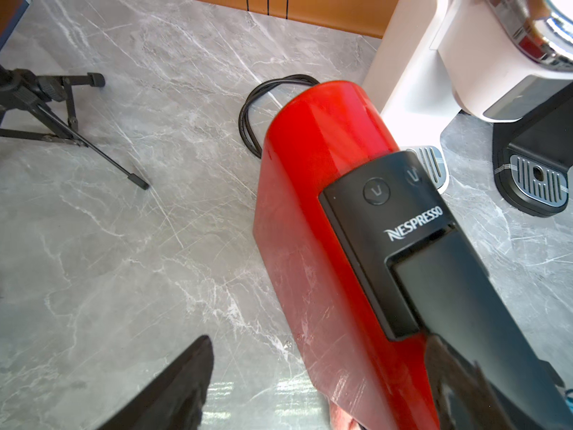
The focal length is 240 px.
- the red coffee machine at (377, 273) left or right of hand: right
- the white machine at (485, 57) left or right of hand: right
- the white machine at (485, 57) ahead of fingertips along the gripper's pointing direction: 6.3 inches
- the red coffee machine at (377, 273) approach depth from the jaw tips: 0.6 inches
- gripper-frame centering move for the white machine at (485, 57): right: 5.2 inches; up: 4.1 inches
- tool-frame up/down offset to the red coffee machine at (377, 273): up: 0.9 inches
